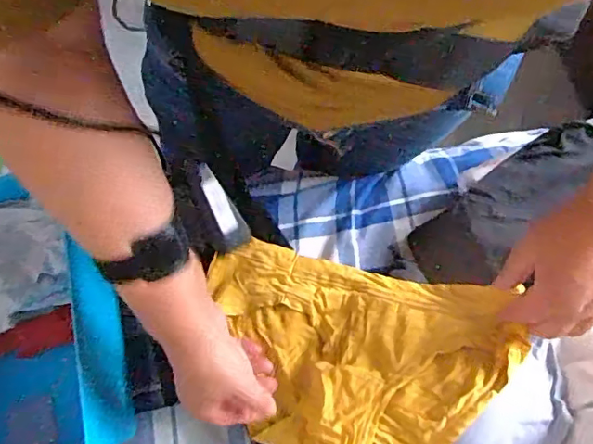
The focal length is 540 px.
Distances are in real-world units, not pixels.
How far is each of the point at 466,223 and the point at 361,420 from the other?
0.760 ft

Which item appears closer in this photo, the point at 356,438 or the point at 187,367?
the point at 187,367

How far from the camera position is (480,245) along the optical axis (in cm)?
56.9

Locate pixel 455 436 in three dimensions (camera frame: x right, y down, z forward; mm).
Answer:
(128, 172, 453)

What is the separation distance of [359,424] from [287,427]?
0.075 m

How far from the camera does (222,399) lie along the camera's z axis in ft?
1.390

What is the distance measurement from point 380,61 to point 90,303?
38.0 cm

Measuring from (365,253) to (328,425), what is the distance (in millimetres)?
205

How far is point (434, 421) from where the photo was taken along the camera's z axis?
1.511ft

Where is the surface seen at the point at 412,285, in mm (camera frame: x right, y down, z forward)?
(113, 61, 534)

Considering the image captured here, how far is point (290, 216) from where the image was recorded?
632 millimetres

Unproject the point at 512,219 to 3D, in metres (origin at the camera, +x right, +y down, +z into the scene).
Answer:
(0.224, -0.004, 0.565)

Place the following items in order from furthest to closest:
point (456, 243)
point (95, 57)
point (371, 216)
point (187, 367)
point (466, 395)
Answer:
point (371, 216) > point (456, 243) > point (466, 395) > point (187, 367) > point (95, 57)

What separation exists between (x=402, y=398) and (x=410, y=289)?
0.342 ft

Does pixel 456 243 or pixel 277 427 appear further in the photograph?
pixel 456 243

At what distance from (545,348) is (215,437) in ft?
1.096

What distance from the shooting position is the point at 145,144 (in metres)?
0.351

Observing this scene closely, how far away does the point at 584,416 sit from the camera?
0.470m

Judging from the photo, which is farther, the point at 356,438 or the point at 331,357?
the point at 331,357

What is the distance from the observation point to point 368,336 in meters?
0.515

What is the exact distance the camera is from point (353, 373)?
49.0 cm

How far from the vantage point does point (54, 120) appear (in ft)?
1.048

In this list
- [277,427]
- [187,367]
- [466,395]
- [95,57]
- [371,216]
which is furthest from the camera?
[371,216]
